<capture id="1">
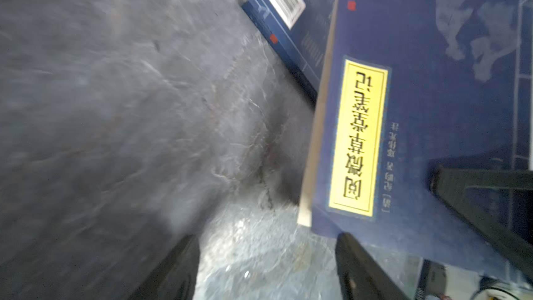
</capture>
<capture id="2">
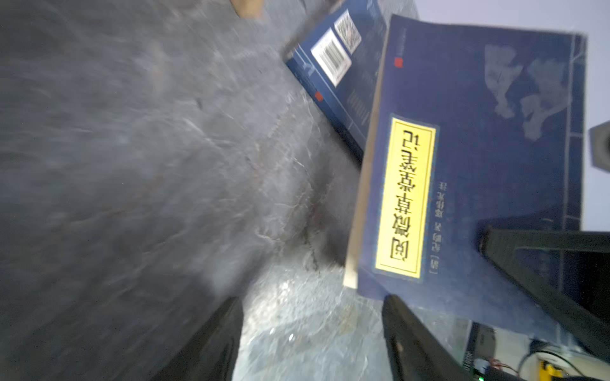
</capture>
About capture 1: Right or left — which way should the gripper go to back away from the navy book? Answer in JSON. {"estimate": "left"}
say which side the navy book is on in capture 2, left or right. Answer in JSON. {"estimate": "right"}
